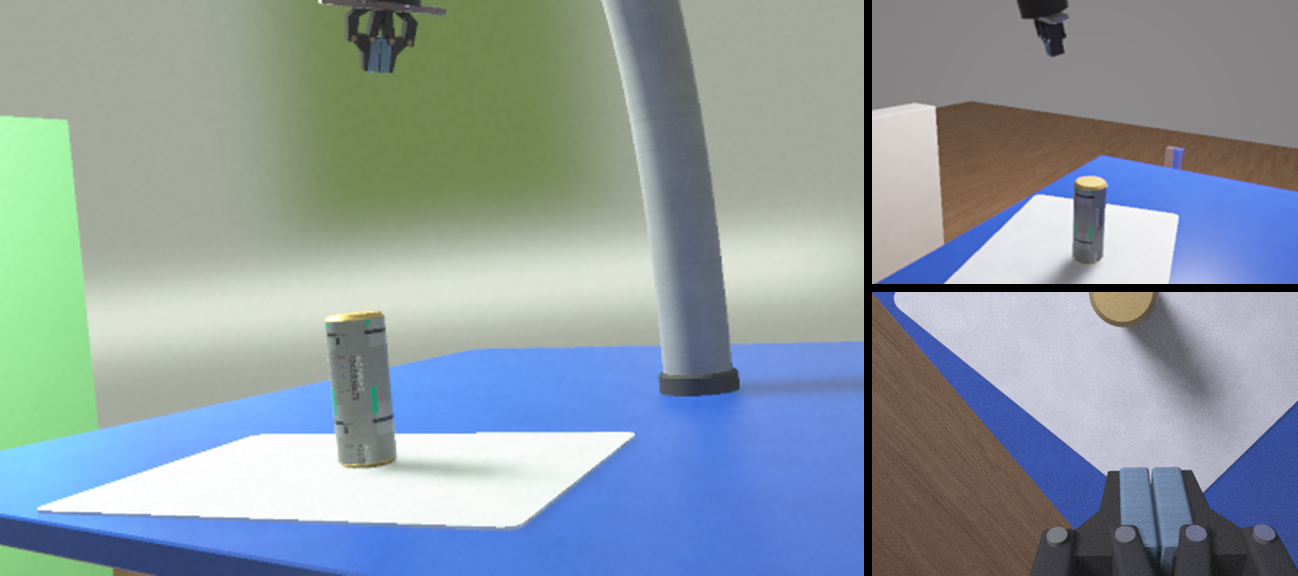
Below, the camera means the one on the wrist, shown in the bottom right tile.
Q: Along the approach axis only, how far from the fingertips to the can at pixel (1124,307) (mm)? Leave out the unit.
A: 209
